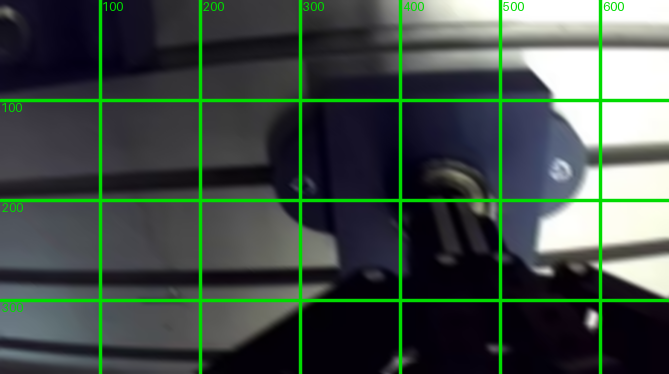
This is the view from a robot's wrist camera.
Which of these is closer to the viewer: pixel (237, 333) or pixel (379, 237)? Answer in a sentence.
That's pixel (379, 237).
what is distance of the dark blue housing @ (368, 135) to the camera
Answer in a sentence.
I'd estimate 7.0 inches.
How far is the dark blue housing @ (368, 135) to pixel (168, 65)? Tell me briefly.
Roughly 3.2 inches in a straight line.
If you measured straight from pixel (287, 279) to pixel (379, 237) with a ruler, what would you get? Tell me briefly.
Straight line: 2.6 inches.
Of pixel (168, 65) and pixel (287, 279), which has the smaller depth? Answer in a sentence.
The closer one is pixel (168, 65).
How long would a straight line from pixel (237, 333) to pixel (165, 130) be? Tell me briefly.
roughly 4.2 inches
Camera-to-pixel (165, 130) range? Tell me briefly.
Approximately 8.2 inches.
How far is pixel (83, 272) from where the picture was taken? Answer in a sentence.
The camera is 9.9 inches from pixel (83, 272).
